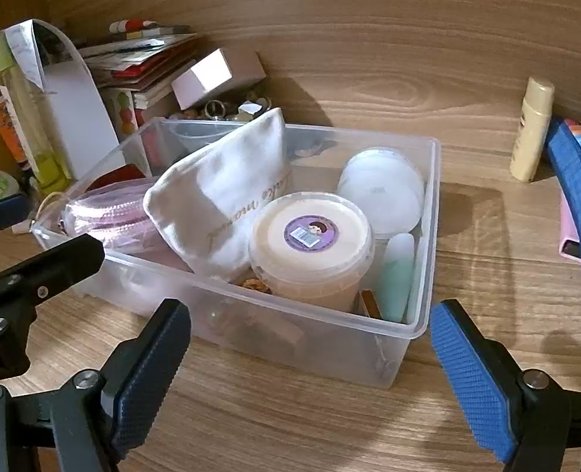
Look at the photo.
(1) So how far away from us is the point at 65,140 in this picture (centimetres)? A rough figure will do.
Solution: 37 centimetres.
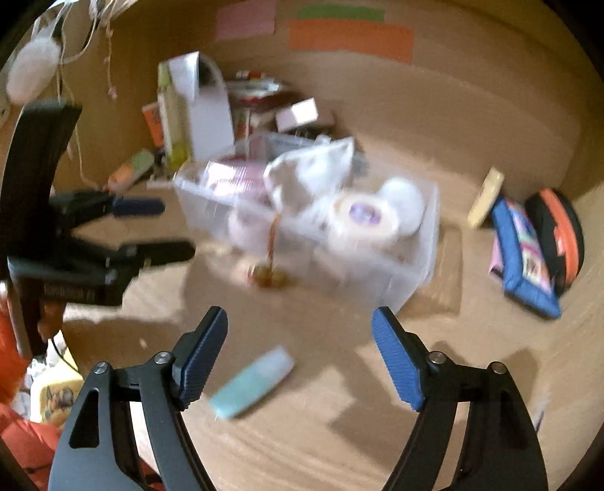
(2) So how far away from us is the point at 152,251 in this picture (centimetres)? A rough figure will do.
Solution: 13 centimetres.
